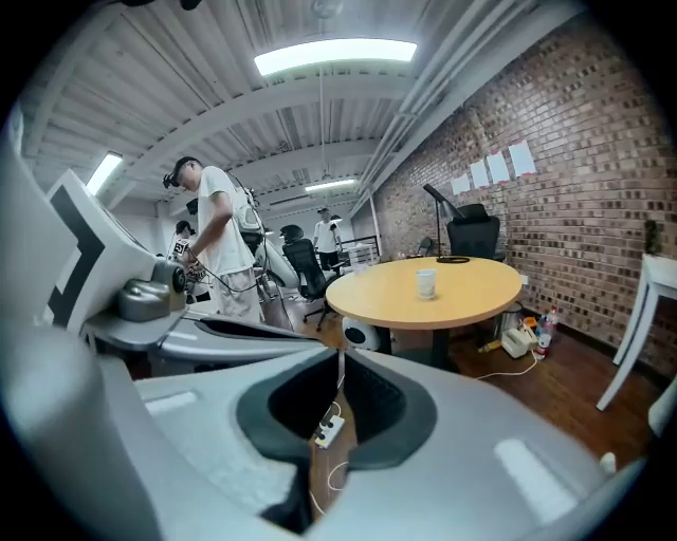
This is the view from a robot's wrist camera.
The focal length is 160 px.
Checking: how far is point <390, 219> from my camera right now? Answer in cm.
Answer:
423.8 cm
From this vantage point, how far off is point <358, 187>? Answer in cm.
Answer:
494.8 cm
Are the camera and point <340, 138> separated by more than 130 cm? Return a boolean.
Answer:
True
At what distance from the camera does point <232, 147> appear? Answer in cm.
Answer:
210.2 cm
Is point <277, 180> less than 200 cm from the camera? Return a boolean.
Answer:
False
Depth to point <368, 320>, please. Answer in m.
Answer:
0.480 m
